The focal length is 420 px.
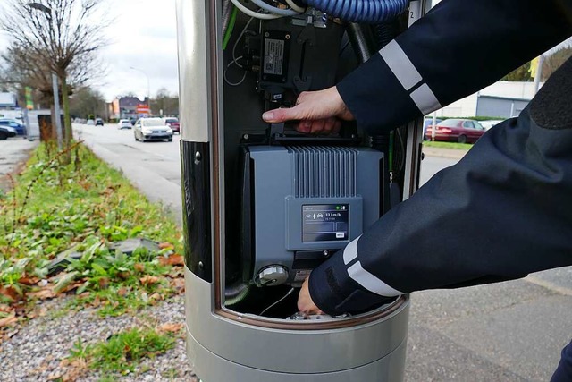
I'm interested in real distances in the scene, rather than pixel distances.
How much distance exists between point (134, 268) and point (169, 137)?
1925 cm

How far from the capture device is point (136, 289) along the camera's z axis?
2.82m

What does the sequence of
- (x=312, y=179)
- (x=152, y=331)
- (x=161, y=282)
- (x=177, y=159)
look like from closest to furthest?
(x=312, y=179), (x=152, y=331), (x=161, y=282), (x=177, y=159)

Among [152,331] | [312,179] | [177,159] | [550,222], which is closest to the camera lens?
[550,222]

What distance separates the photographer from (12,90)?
2342cm

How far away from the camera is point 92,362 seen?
2.09m

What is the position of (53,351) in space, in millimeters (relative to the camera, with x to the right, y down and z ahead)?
(-1216, 835, 2219)

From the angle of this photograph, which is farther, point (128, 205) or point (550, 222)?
point (128, 205)

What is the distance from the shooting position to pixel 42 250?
3.29 meters

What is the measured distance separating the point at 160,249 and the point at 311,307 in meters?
2.57

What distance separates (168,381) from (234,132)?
1.35m

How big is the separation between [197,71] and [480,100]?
3170 centimetres

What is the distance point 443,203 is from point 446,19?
45 cm

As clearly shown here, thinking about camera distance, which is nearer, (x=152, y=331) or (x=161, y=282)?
(x=152, y=331)

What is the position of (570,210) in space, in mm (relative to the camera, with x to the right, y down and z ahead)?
(475, 33, 708)

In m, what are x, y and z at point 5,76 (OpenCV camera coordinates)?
(-10.38, -4.24, 15.74)

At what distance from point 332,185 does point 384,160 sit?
9.2 inches

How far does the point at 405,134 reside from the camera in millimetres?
1325

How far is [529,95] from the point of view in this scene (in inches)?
1169

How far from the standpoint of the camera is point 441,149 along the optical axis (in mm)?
15812

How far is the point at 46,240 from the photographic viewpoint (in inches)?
141

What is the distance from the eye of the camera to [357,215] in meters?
1.22

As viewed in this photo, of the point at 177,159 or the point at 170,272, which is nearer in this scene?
the point at 170,272
